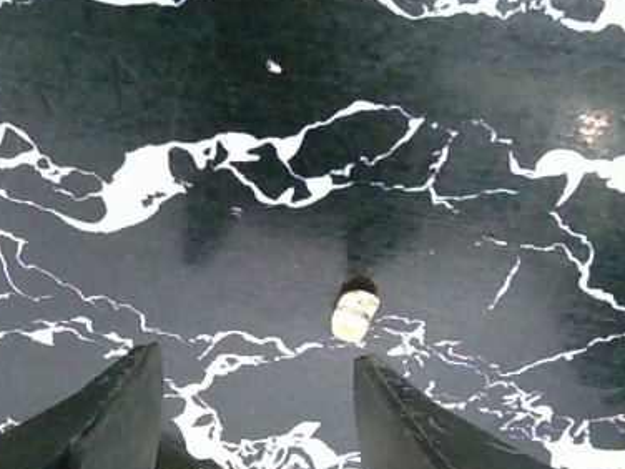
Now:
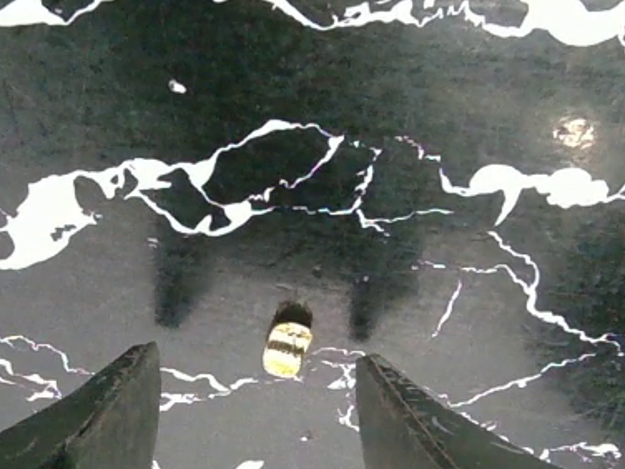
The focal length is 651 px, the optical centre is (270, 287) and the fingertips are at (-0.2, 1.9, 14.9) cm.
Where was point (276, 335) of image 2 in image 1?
[345, 302]
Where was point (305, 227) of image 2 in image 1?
[380, 201]
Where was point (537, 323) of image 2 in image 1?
[588, 299]
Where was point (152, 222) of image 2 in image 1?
[237, 192]
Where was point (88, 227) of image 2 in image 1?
[178, 195]
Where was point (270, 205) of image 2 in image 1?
[349, 180]
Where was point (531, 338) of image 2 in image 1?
[580, 313]
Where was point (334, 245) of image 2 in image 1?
[406, 219]
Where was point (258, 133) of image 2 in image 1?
[344, 113]
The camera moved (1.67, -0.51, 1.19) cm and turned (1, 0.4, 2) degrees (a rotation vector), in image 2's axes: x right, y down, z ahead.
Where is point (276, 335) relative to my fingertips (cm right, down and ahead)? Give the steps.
Match in image 1: (345, 302)
Lens distortion: small
With the camera's turn undone = (345, 302) rotated by (-1, -0.4, -2) degrees = (341, 311)
Disparity in x = 341 - 276 = 65 px
Pixels from centre = 341 - 270 = 71 px
Depth = (focal length * move right - pixels from centre * move ahead) / disparity = (651 * 1.67 - 71 * 1.19) / 65 = (1087.17 - 84.49) / 65 = 1002.68 / 65 = 15.4 cm
Right of the camera = (x - centre x) * depth / focal length = (276 - 270) * 15.4 / 651 = 0.1 cm
Down from the camera = (y - centre y) * depth / focal length = (335 - 287) * 15.4 / 651 = 1.1 cm
From the fingertips = (right, down, depth) - fingertips = (0.1, 1.1, 15.4) - (-0.2, 1.9, 14.9) = (0.3, -0.8, 0.5) cm
If I closed now, would that point be between the fingertips? maybe
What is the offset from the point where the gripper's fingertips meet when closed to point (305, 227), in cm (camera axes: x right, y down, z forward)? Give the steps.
Match in image 1: (380, 201)
Lens distortion: small
With the camera's turn undone = (380, 201) rotated by (-1, -0.4, -2) degrees = (372, 209)
Disparity in x = 372 - 305 = 67 px
Pixels from centre = 372 - 270 = 102 px
Depth = (focal length * move right - pixels from centre * move ahead) / disparity = (651 * 1.67 - 102 * 1.19) / 67 = (1087.17 - 121.38) / 67 = 965.79 / 67 = 14.4 cm
Right of the camera = (x - centre x) * depth / focal length = (305 - 270) * 14.4 / 651 = 0.8 cm
Down from the camera = (y - centre y) * depth / focal length = (227 - 287) * 14.4 / 651 = -1.3 cm
From the fingertips = (right, down, depth) - fingertips = (0.8, -1.3, 14.4) - (-0.2, 1.9, 14.9) = (1.0, -3.2, -0.5) cm
If I closed now, would that point be between the fingertips? no
